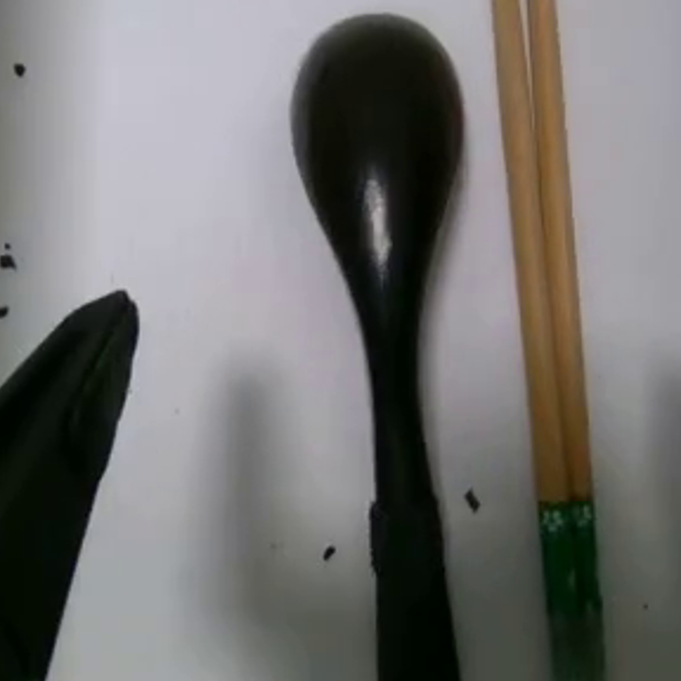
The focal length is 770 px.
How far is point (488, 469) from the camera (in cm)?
18.3
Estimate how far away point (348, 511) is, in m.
0.186
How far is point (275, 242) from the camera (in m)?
0.188
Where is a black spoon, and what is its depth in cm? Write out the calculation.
Location: (388, 341)
Edge pixels: (377, 15), (377, 679)
Size in pixels = 679 − 15 = 664 px
Actual size ≈ 15.2 cm
Distance = focal length × actual size ÷ size in pixels = 770 × 15.2 ÷ 664 = 17.6 cm
